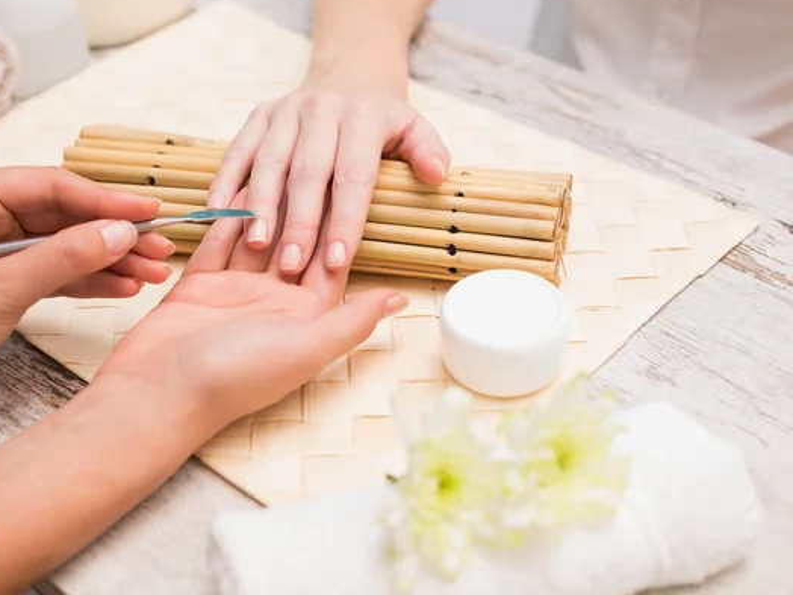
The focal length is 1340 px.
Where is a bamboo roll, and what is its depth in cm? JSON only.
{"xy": [214, 162], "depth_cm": 63.5}
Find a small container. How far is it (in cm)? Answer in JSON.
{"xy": [504, 332], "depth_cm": 54.8}
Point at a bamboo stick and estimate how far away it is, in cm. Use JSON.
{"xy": [373, 212], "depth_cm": 61.3}
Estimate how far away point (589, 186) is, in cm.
66.3
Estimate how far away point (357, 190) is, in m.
0.601
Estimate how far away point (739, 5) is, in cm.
77.5
